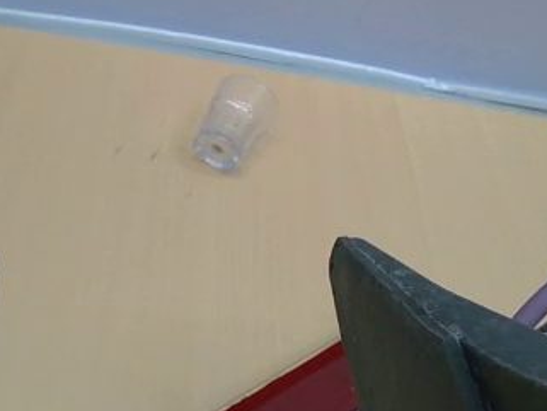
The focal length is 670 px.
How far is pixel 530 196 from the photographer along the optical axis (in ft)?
2.245

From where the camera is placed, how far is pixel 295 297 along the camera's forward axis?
1.757 ft

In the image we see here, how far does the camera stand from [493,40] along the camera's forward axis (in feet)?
2.468

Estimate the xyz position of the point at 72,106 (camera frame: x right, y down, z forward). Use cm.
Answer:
(-19.1, -9.4, 61.4)

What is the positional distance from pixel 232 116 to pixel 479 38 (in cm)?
32.4

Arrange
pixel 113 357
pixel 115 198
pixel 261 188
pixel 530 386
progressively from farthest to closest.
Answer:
pixel 261 188, pixel 115 198, pixel 113 357, pixel 530 386

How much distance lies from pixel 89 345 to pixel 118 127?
228 millimetres

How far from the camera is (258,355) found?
49.4 cm

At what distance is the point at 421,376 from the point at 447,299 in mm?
13

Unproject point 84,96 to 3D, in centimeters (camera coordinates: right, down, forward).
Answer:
(-18.3, -10.6, 62.7)

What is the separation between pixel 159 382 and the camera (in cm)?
46.0

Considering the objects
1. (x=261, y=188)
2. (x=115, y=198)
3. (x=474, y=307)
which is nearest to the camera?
(x=474, y=307)

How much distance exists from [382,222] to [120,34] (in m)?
0.345

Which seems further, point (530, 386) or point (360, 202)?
point (360, 202)

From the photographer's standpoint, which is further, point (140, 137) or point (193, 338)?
point (140, 137)

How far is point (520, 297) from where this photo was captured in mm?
595

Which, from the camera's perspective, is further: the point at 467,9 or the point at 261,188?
the point at 467,9

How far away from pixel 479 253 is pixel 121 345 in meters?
0.329

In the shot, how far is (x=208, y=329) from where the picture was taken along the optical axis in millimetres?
497

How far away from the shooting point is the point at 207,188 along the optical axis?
58.8 centimetres

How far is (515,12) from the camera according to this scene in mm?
726

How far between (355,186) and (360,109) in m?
0.114

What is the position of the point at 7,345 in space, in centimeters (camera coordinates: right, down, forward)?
(-18.4, 9.7, 44.7)
